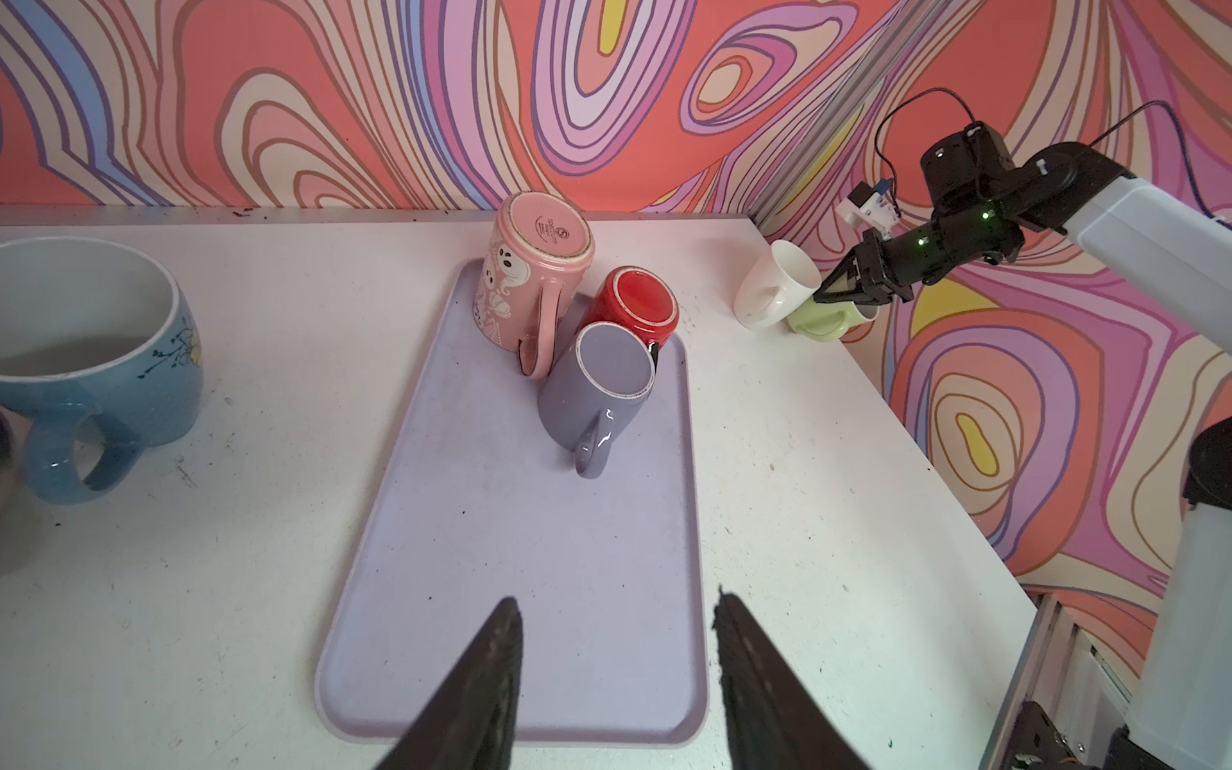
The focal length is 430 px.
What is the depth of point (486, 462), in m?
0.359
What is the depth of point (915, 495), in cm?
60.0
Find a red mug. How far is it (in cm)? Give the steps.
Pixel: (635, 300)
Edge pixels: (597, 294), (678, 318)
Apparent span = √((678 - 597)² + (318 - 294)²) = 84 px
Real span ≈ 8.2 cm
Depth = focal length · real span / apparent span = 430 · 8.2 / 84 = 42.0 cm
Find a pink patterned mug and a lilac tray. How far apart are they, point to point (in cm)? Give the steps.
Pink patterned mug: pixel (541, 247), depth ≈ 34.7 cm
Lilac tray: pixel (489, 525), depth ≈ 33.5 cm
Difference in the image plane ≈ 20.9 cm
Depth difference = 34.7 - 33.5 = 1.2 cm
Total distance = √(difference in the image plane² + depth difference²) = √(20.9² + 1.2²) = 20.9 cm
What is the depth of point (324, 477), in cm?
30.6
